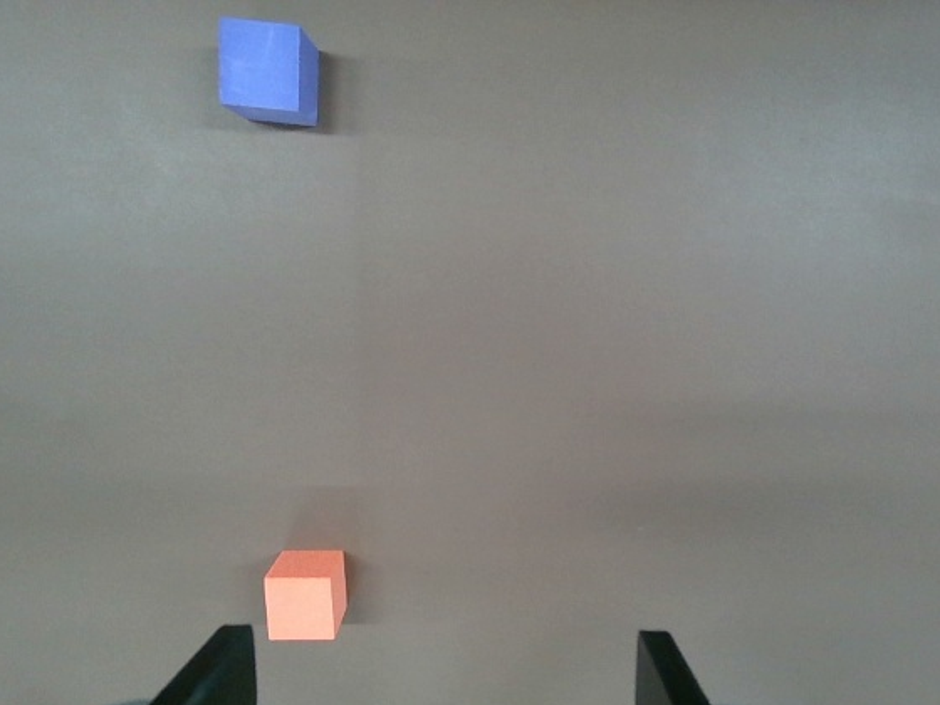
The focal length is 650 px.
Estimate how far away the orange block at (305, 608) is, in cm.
59.9
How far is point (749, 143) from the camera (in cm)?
56.5
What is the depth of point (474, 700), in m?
0.685
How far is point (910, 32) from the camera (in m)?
0.549
